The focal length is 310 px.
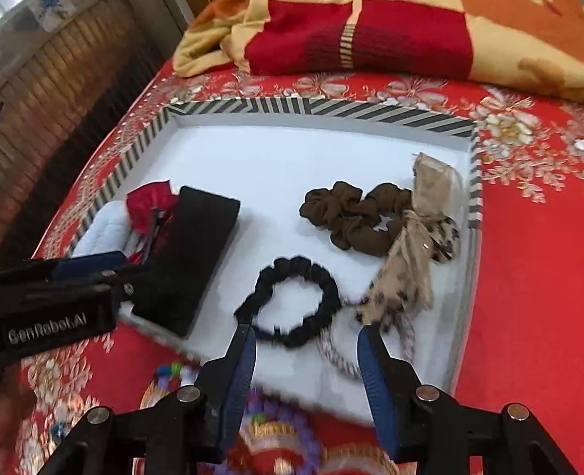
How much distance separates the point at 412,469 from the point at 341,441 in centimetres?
4.8

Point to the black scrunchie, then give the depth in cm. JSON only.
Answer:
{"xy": [289, 301], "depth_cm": 20.6}

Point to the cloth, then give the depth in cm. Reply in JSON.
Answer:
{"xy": [551, 301], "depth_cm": 15.8}

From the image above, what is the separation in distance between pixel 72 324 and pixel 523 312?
0.249 m

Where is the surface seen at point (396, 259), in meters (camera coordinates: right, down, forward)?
(0.060, 0.012, 0.171)

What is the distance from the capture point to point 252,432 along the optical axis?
0.168m

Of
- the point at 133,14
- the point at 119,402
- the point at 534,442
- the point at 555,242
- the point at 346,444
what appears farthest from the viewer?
the point at 133,14

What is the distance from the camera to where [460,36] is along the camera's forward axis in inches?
9.91

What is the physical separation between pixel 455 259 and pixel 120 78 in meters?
0.669

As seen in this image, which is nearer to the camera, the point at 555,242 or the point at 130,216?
the point at 555,242

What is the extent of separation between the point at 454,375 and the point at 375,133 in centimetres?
21.0

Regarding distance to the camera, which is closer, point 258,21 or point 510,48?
point 510,48

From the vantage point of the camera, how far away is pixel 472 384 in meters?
0.150

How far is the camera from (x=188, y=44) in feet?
1.367

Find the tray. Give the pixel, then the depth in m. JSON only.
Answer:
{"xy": [324, 108], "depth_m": 0.261}

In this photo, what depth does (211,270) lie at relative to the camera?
0.221 m

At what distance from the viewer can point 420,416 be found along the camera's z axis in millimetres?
69

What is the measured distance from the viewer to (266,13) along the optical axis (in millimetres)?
350

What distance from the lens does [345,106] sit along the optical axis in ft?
0.823

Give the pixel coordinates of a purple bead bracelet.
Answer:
(284,453)

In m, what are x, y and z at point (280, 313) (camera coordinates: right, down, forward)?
(-0.008, 0.050, 0.204)
